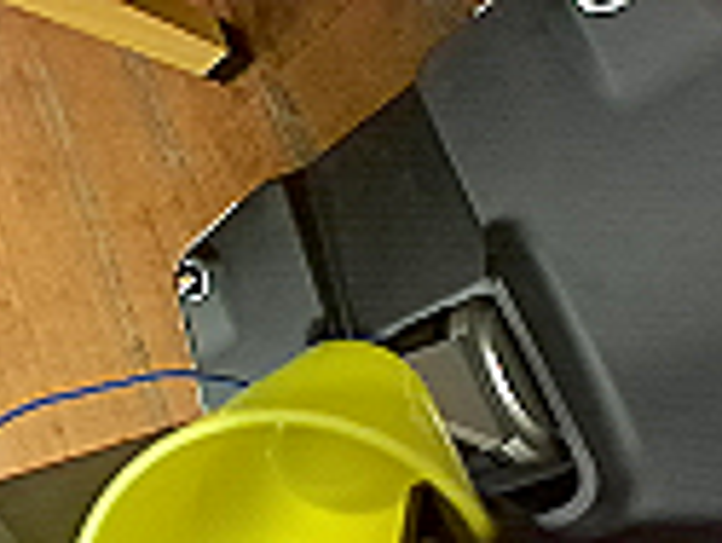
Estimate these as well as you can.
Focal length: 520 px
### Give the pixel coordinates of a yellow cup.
column 303, row 465

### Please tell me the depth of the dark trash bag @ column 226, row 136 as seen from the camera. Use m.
no dark trash bag visible

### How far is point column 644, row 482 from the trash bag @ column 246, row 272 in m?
no trash bag visible

